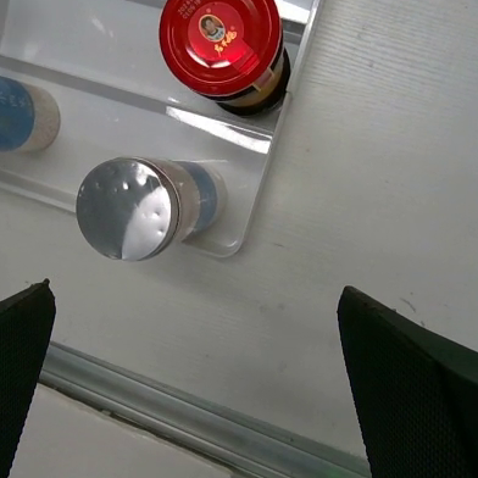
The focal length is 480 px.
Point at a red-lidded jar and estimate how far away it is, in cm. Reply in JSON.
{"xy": [221, 24], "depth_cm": 25.1}
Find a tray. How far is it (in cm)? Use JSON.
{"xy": [66, 12], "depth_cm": 40.6}
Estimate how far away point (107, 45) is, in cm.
40.2
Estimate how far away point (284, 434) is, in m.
0.423
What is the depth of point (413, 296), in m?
0.383
